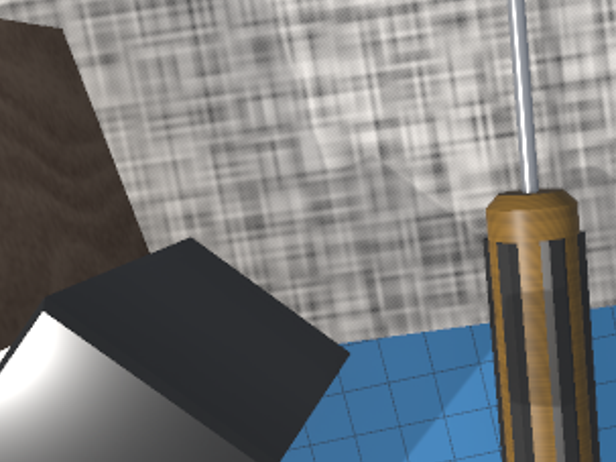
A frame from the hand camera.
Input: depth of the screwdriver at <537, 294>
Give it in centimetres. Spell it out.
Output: Twenty centimetres
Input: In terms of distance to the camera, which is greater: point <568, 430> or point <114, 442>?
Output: Point <568, 430>
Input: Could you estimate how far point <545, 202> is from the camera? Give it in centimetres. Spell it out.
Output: Twenty centimetres
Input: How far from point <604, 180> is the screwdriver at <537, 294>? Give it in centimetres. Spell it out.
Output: Four centimetres
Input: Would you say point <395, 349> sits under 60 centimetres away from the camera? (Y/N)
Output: Y
